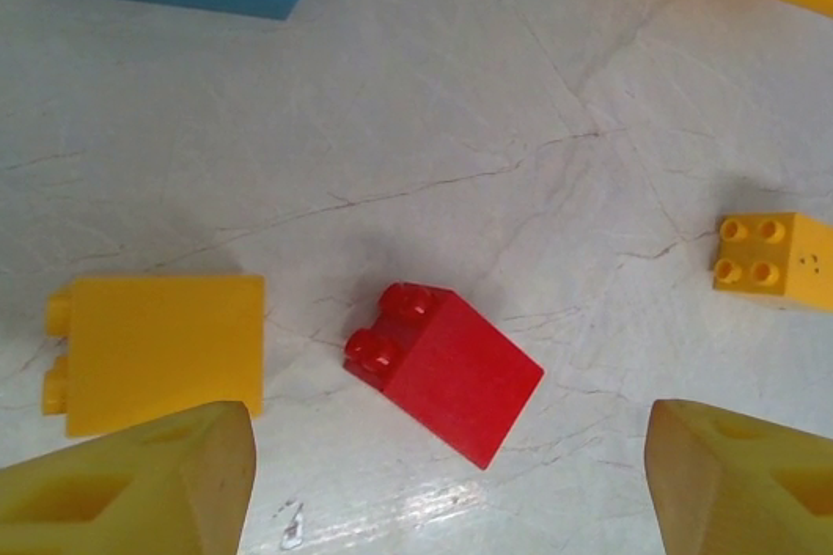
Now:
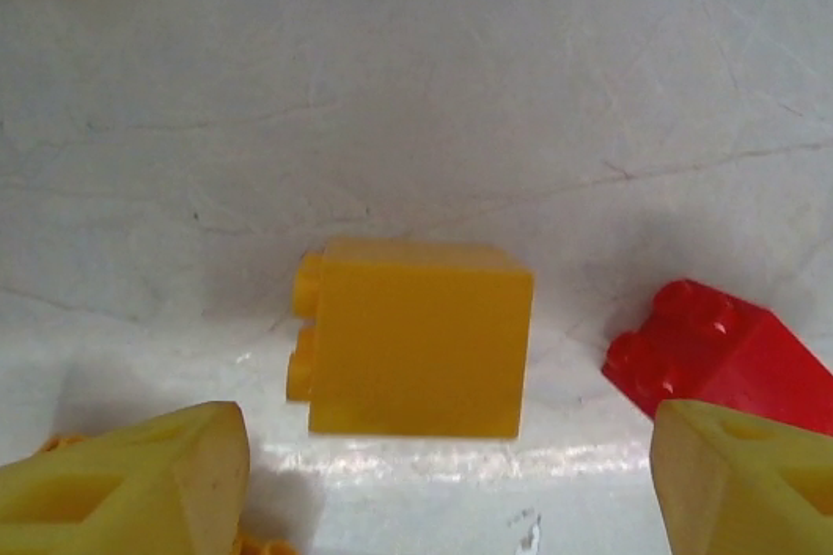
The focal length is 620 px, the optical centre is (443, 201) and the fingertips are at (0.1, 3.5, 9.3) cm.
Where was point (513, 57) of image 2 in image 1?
[246, 111]
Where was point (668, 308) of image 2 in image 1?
[388, 304]
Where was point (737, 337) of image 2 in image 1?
[432, 313]
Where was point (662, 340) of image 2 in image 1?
[384, 329]
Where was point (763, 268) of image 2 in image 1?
[463, 269]
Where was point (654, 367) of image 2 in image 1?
[375, 348]
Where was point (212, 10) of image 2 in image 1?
out of view
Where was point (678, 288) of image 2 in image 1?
[395, 288]
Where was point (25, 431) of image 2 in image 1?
out of view
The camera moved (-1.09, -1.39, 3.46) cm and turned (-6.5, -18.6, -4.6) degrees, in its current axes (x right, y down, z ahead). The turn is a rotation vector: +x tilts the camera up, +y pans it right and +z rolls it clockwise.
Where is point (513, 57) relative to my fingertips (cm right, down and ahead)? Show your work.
Same point in image 1: (246, 111)
Lens distortion: small
Corrected for the turn = (246, 111) rotated by (6.5, 18.6, 4.6) degrees = (462, 36)
Parallax in x = 462 - 513 = -51 px
Pixels from centre = 462 - 443 = 19 px
Depth = (focal length * move right - pixels from centre * move ahead) / parallax = (620 * (-1.09) - 19 * 3.46) / (-51) = (-675.8 - 65.74) / (-51) = -741.54 / (-51) = 14.5 cm
Right of the camera = (x - centre x) * depth / focal length = (513 - 443) * 14.5 / 620 = 1.6 cm
Down from the camera = (y - centre y) * depth / focal length = (57 - 201) * 14.5 / 620 = -3.4 cm
From the fingertips = (right, down, depth) - fingertips = (1.6, -3.4, 14.5) - (0.1, 3.5, 9.3) = (1.5, -6.9, 5.2) cm
Is that point where the fingertips would close? no
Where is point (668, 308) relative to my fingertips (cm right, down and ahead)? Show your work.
Same point in image 1: (388, 304)
Lens distortion: small
Corrected for the turn = (388, 304) rotated by (6.5, 18.6, 4.6) degrees = (586, 237)
Parallax in x = 586 - 668 = -82 px
Pixels from centre = 586 - 443 = 143 px
Depth = (focal length * move right - pixels from centre * move ahead) / parallax = (620 * (-1.09) - 143 * 3.46) / (-82) = (-675.8 - 494.78) / (-82) = -1170.58 / (-82) = 14.3 cm
Right of the camera = (x - centre x) * depth / focal length = (668 - 443) * 14.3 / 620 = 5.2 cm
Down from the camera = (y - centre y) * depth / focal length = (308 - 201) * 14.3 / 620 = 2.5 cm
From the fingertips = (right, down, depth) - fingertips = (5.2, 2.5, 14.3) - (0.1, 3.5, 9.3) = (5.1, -1.0, 5.0) cm
Is that point where the fingertips would close? no
